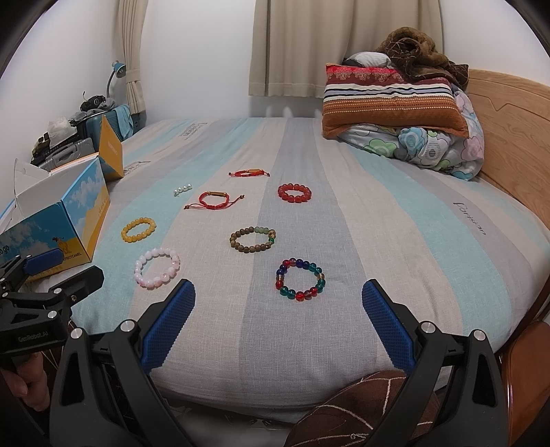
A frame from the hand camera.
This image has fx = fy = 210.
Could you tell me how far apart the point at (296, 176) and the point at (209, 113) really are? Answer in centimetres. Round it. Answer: Around 105 cm.
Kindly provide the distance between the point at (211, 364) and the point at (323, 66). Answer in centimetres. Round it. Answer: Around 133 cm.
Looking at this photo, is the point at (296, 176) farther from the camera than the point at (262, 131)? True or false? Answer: False.
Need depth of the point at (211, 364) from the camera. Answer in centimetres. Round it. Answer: Around 17 cm.
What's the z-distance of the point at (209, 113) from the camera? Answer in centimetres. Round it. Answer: Around 120 cm.
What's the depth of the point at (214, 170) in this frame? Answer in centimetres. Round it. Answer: Around 54 cm.
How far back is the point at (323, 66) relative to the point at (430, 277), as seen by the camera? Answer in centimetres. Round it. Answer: Around 70 cm.
